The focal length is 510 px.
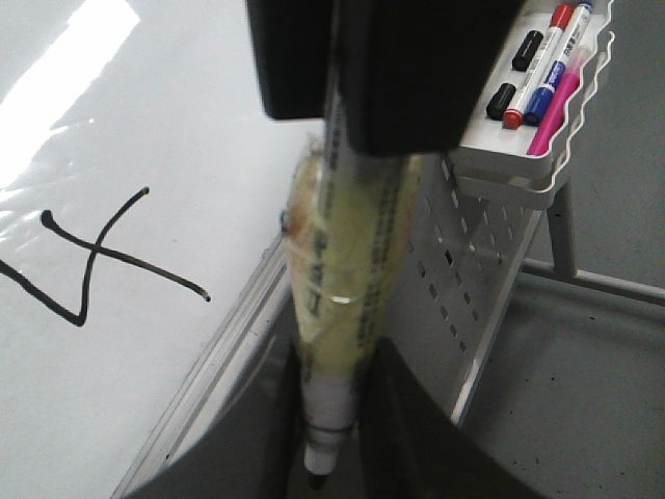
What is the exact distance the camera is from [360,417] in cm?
10.6

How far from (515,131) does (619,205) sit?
842 mm

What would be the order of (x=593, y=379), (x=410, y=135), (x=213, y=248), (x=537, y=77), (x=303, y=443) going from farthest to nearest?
(x=593, y=379) > (x=537, y=77) > (x=213, y=248) > (x=303, y=443) > (x=410, y=135)

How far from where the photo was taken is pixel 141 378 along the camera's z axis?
0.19 meters

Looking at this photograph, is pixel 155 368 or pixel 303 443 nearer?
pixel 303 443

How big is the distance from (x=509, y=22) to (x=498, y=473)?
56mm

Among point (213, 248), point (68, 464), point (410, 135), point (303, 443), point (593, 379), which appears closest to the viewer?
point (410, 135)

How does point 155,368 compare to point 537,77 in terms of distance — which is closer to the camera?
point 155,368

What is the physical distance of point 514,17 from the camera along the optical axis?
0.06 m

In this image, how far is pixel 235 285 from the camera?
20.5cm

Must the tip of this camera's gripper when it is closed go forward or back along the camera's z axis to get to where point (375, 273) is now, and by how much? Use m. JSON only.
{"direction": "back", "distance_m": 0.032}

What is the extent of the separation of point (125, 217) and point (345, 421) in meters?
0.13

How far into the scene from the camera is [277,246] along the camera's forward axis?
0.701 ft

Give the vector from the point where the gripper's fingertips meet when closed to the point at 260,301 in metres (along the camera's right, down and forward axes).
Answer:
(-0.029, -0.004, 0.089)

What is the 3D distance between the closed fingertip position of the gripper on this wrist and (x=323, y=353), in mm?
24

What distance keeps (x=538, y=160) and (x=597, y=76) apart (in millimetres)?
130

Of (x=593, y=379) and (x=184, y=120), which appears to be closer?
(x=184, y=120)

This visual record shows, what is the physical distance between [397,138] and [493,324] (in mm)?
605

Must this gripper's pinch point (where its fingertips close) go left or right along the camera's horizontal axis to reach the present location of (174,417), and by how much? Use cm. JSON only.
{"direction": "left", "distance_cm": 5.7}

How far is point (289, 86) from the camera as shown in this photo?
0.07m

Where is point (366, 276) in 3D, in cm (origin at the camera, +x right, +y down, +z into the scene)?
(0.6, 0.8, 8.5)

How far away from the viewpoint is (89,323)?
7.38 inches

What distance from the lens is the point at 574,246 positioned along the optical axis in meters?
0.92

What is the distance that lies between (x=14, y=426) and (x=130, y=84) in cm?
13.5

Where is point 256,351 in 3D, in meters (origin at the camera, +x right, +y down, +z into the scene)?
(-0.030, 0.048, 0.200)

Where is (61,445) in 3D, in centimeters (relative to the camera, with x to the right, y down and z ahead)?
(-9.2, 7.4, 17.6)

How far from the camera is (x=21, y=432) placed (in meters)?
0.17
